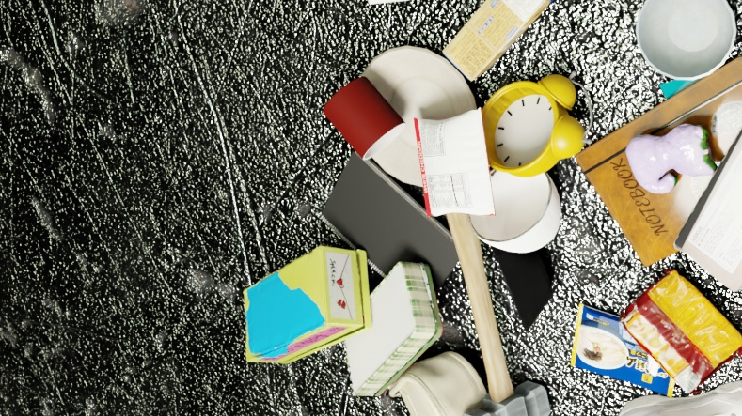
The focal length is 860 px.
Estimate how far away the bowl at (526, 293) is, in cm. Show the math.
Endpoints: (494, 248), (528, 328)
Actual size ~ 11.2 cm
Size in the image = sqrt((528 - 494)**2 + (328 - 248)**2) = 87 px
Distance = focal length * actual size / size in the image = 860 * 11.2 / 87 = 110.7 cm
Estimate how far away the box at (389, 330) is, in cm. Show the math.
Endpoints: (425, 264), (355, 395)
Actual size ~ 20.8 cm
Size in the image = sqrt((425 - 355)**2 + (395 - 264)**2) = 149 px
Distance = focal length * actual size / size in the image = 860 * 20.8 / 149 = 120.1 cm
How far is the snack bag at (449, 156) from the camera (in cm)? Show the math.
Endpoints: (468, 110), (481, 215)
Actual size ~ 13.1 cm
Size in the image = sqrt((481 - 468)**2 + (215 - 110)**2) = 106 px
Distance = focal length * actual size / size in the image = 860 * 13.1 / 106 = 106.3 cm
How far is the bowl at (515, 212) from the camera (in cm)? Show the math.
Endpoints: (470, 217), (562, 217)
Actual size ~ 11.3 cm
Size in the image = 562 - 470 = 92 px
Distance = focal length * actual size / size in the image = 860 * 11.3 / 92 = 105.6 cm
